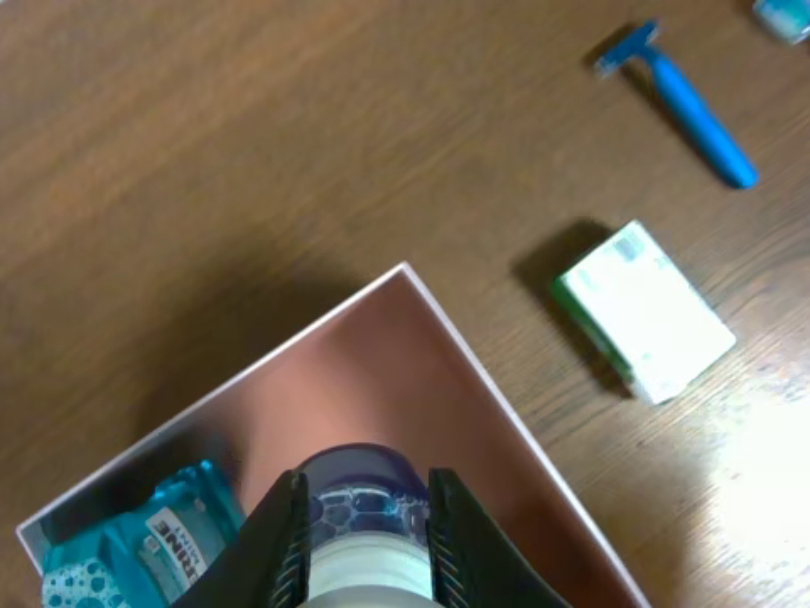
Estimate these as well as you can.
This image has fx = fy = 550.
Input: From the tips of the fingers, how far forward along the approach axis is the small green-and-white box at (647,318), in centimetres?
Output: 18.6 centimetres.
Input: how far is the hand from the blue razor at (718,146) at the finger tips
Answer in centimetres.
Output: 32.2 centimetres.
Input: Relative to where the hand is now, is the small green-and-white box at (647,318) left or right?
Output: Right.
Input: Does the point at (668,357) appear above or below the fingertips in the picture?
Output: Above.
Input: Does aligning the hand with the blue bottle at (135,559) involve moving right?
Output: No.
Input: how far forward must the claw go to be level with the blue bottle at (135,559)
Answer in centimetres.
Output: 5.9 centimetres.
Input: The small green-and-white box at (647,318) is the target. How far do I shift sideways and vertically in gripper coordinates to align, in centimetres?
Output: 14.4 centimetres to the right, then 6.1 centimetres down.
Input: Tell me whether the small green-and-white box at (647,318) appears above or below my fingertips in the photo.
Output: Above.
